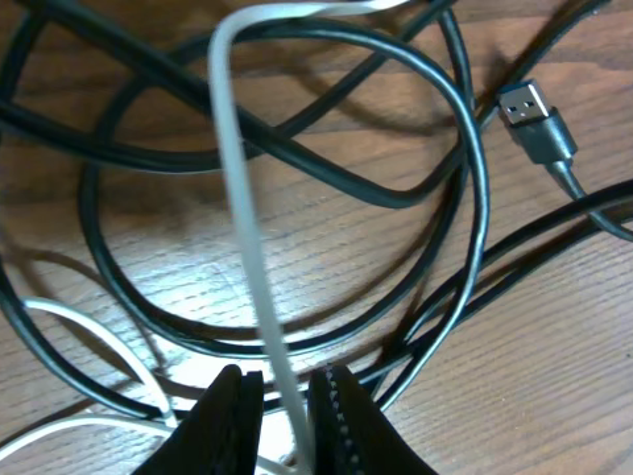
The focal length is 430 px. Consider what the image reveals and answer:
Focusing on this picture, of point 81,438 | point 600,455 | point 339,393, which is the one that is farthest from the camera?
point 600,455

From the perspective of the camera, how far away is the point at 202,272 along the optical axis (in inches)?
5.24

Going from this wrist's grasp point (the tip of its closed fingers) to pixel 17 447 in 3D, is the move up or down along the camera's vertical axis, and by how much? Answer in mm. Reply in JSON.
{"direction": "down", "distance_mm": 31}

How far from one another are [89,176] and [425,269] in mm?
111

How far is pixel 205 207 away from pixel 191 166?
0.054 ft

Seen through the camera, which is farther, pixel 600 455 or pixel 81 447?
pixel 600 455

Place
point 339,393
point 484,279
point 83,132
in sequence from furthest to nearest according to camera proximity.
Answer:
point 484,279 > point 83,132 > point 339,393

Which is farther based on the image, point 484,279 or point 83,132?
point 484,279

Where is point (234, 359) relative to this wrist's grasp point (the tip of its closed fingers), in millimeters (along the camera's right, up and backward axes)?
(-20, -8, -49)

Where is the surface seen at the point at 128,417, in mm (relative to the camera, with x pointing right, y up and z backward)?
(-61, -58, -133)

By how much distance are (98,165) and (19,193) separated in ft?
0.076

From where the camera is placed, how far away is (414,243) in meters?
0.158

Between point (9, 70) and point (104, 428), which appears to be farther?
point (104, 428)

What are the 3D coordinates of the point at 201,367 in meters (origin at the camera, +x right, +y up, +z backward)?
(-0.039, -0.044, -0.141)

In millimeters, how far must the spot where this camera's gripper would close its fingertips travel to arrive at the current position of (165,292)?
56

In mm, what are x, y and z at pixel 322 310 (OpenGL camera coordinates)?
(2, -26, -152)

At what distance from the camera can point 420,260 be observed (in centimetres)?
15.4

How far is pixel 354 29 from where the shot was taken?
113mm

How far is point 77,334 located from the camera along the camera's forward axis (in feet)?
0.408

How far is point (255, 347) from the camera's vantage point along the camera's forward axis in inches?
5.60

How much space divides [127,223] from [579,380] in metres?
0.213

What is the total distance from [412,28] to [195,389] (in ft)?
0.443

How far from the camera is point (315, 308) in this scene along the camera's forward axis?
15.1cm

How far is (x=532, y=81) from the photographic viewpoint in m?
0.137

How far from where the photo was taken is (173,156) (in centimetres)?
11.4

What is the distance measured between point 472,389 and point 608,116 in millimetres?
123

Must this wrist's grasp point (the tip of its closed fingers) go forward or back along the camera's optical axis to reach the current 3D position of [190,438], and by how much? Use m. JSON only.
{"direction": "back", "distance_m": 0.034}
